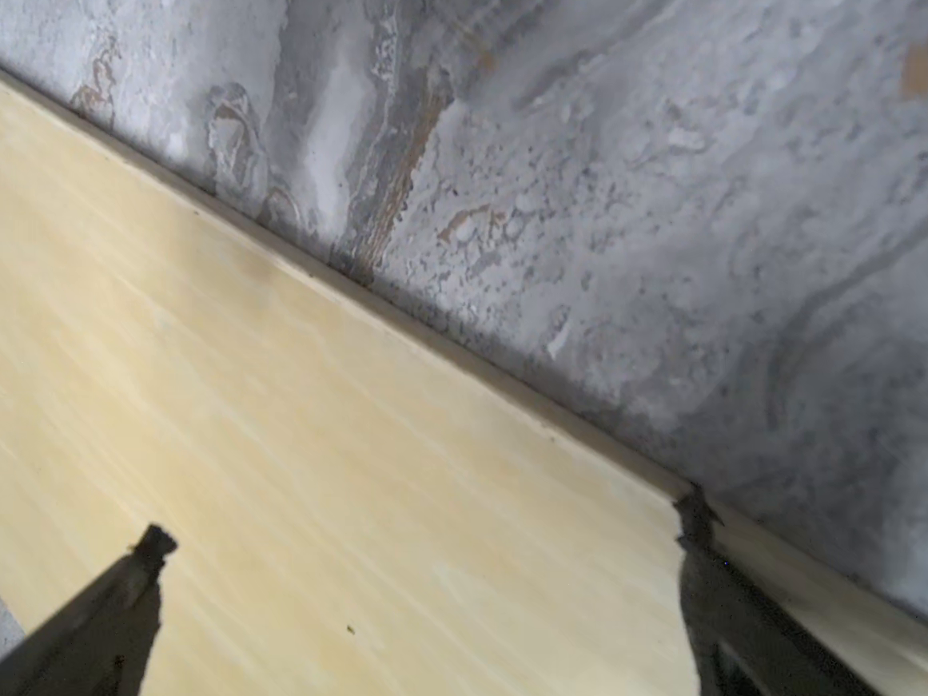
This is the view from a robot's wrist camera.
### Find the depth of the pale wooden board at pixel <168, 375>. (Unit: inches) No need to be exact. Leave out the unit.
7

### What is the lateral distance, with direction, from the gripper tips to the pale wooden board at pixel <168, 375>? (Unit: inches) No need to be exact.
3 to the left

